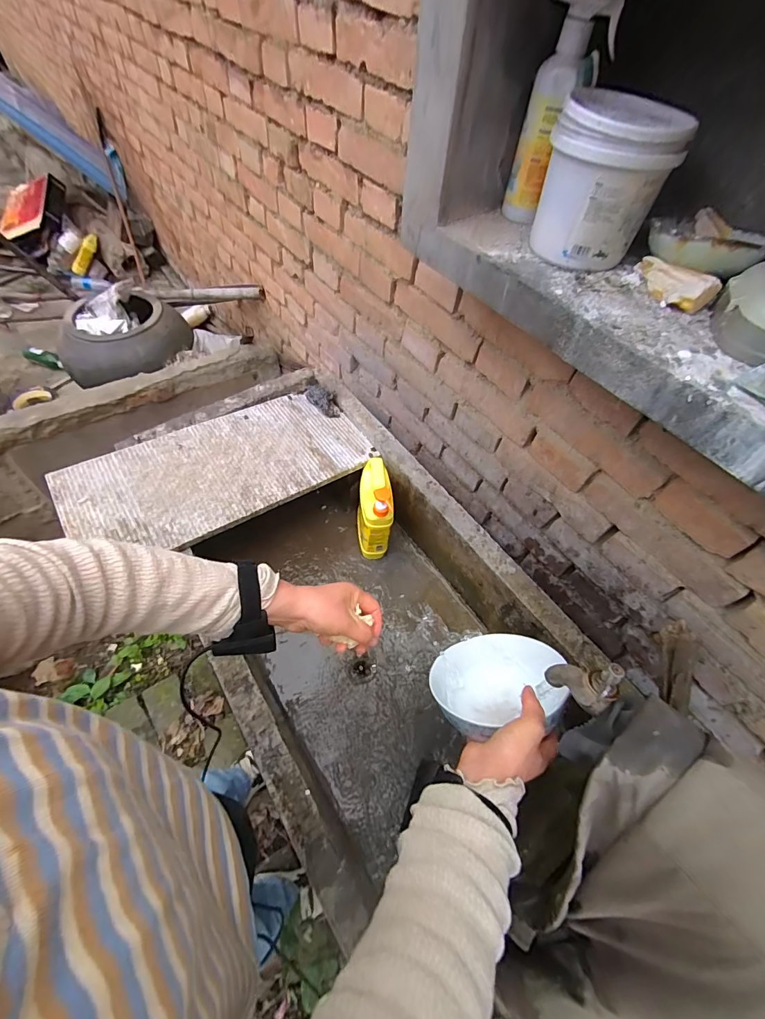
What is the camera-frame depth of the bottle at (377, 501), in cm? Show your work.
Opposite edges: (374, 456), (374, 559)
Real span across the line of sight ≈ 23.5 cm
Span in the image = 559 - 456 = 103 px
Focal length ≈ 400 px
Depth = focal length × real span / span in the image = 400 × 23.5 / 103 = 91.3 cm
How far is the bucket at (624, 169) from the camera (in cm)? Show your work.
Opposite edges: (639, 96), (566, 269)
Real span across the line of sight ≈ 20.3 cm
Span in the image = √((639 - 566)² + (269 - 96)²) = 188 px
Depth = focal length × real span / span in the image = 400 × 20.3 / 188 = 43.2 cm
